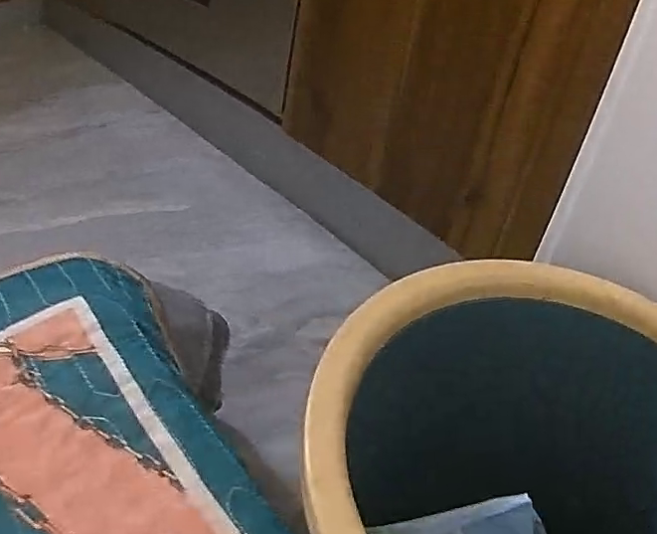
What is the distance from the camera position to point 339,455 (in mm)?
205

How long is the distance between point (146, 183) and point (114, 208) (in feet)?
0.236

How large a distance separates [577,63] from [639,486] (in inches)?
12.73

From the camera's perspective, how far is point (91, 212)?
2.516ft

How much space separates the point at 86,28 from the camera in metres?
1.193

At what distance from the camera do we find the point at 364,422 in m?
0.264

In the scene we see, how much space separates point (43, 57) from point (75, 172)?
578 millimetres

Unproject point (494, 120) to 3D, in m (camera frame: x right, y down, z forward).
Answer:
(0.144, -0.135, 0.523)

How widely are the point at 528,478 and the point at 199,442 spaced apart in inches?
9.37

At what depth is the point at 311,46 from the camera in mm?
680

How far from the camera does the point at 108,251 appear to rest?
27.87 inches

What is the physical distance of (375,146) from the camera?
2.139 ft

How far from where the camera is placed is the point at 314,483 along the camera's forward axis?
19.4 centimetres

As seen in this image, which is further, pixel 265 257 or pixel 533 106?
pixel 265 257

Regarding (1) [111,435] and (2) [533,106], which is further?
(2) [533,106]

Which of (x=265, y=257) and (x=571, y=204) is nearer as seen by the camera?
(x=571, y=204)

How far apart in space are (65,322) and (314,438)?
0.142m

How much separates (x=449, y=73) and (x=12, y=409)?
0.463 metres

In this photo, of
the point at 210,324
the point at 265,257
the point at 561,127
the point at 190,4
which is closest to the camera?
the point at 210,324

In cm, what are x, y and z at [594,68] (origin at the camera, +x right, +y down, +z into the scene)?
(20.2, -16.6, 43.3)

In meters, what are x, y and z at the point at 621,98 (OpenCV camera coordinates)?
(0.168, -0.107, 0.324)

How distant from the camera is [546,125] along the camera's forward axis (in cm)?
48.5

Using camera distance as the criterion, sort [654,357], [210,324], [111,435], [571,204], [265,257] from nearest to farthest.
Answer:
1. [111,435]
2. [654,357]
3. [571,204]
4. [210,324]
5. [265,257]
